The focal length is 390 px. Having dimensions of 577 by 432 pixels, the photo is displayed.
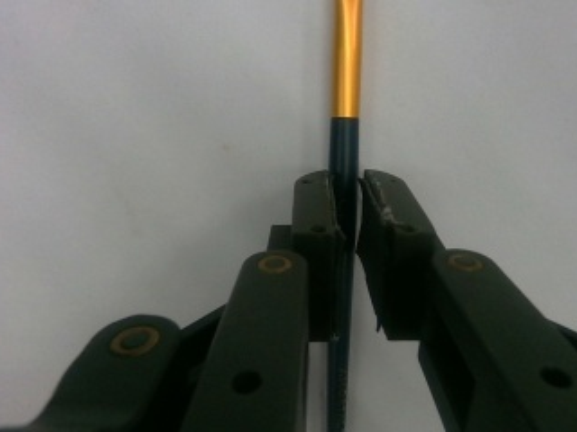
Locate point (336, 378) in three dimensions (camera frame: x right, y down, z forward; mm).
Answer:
(14, 48, 114)

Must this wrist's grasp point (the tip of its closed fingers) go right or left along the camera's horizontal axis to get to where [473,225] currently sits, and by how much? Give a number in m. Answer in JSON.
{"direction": "right", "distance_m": 0.036}

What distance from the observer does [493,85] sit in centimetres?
10.1

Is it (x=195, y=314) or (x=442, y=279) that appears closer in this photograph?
(x=442, y=279)

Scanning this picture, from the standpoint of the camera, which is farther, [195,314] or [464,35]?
[195,314]

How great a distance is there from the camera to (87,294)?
121 millimetres

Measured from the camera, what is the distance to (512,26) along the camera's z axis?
98 mm

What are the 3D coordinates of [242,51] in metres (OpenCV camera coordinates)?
(-0.012, -0.043, 0.104)

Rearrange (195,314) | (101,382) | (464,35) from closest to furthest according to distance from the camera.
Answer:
1. (101,382)
2. (464,35)
3. (195,314)

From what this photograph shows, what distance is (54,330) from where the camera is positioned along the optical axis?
12.4 cm

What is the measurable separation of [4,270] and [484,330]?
12.9 centimetres

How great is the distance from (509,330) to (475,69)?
7.6cm

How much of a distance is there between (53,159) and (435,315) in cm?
10.7

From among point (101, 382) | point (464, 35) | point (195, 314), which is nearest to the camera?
point (101, 382)

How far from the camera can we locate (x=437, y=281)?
6.8 cm

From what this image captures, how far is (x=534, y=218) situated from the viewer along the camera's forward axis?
10.7 cm

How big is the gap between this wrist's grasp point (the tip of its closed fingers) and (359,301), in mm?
19

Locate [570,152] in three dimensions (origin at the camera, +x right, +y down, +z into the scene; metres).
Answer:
(0.079, -0.018, 0.103)

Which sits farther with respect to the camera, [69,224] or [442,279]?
[69,224]

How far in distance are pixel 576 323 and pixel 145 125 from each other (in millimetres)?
139

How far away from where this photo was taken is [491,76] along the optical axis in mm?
101

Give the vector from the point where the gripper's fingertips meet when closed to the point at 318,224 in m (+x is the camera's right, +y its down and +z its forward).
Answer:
(-0.012, -0.005, -0.036)

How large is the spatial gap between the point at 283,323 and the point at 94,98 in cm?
8.7

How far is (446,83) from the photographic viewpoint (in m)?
0.102

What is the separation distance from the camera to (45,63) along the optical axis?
0.108 meters

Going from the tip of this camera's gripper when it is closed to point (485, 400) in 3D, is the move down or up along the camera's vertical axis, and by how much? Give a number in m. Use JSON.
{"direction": "down", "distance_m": 0.018}

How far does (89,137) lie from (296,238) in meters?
0.072
